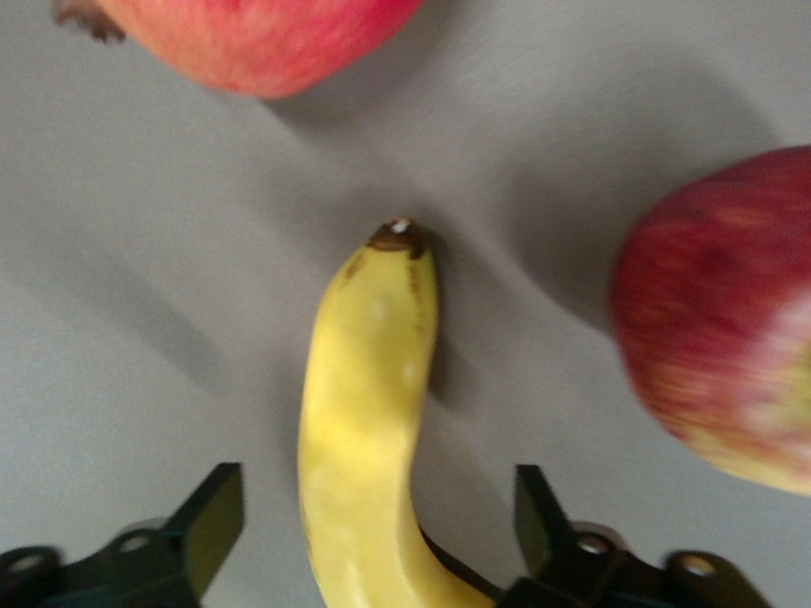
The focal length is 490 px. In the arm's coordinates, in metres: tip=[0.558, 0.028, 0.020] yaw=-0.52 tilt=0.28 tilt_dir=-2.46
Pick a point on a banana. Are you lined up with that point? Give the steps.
Banana: at (373, 560)
Where the gripper would land: (378, 495)
Offset right in the picture ≈ -0.001 m
Offset up in the picture ≈ -0.020 m
Picture right, in the arm's axes = (cos(yaw), sin(yaw)) = (cos(-0.52), sin(-0.52)) = (0.868, -0.497)
Picture up, in the arm's axes = (-sin(yaw), cos(yaw)) = (0.497, 0.868)
Move = offset right × picture right + offset up × picture up = -0.001 × (0.868, -0.497) + (-0.020) × (0.497, 0.868) = (-0.011, -0.017) m
Goal = tip + move = (0.558, 0.028) + (-0.011, -0.017) = (0.547, 0.011) m
Length of the move = √((-0.011)² + (-0.017)²) = 0.02025 m
Lined up (within 0.02 m)? 0.02025 ≥ 0.02, so no
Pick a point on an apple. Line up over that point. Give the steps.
Apple: at (711, 288)
Where the gripper would land: (378, 495)
Offset right in the picture ≈ 0.074 m
Offset up in the picture ≈ 0.085 m
Picture right, in the arm's axes = (cos(yaw), sin(yaw)) = (cos(-0.52), sin(-0.52)) = (0.868, -0.497)
Picture up, in the arm's axes = (-sin(yaw), cos(yaw)) = (0.497, 0.868)
Move = offset right × picture right + offset up × picture up = 0.074 × (0.868, -0.497) + 0.085 × (0.497, 0.868) = (0.106, 0.037) m
Goal = tip + move = (0.558, 0.028) + (0.106, 0.037) = (0.664, 0.065) m
Length of the move = √(0.106² + 0.037²) = 0.112 m
Already lined up (within 0.02 m)? 0.112 ≥ 0.02, so no
